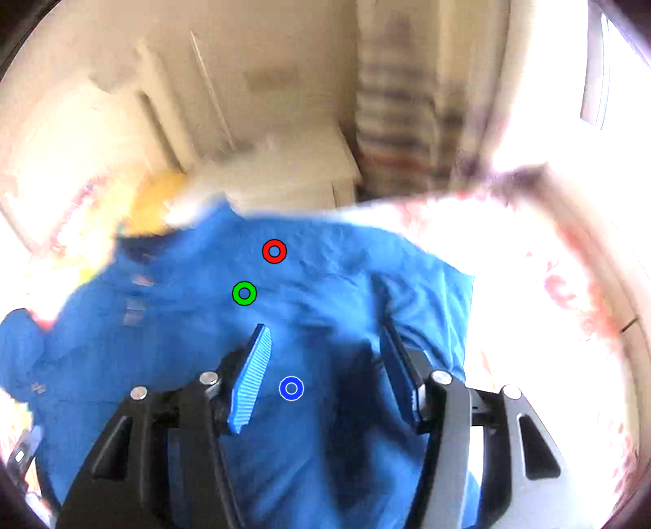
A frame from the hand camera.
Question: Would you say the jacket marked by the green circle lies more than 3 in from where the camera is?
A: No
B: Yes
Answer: B: Yes

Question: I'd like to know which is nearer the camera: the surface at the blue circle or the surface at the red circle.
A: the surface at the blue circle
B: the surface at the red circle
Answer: A: the surface at the blue circle

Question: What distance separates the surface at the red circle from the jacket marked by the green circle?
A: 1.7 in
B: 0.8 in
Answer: A: 1.7 in

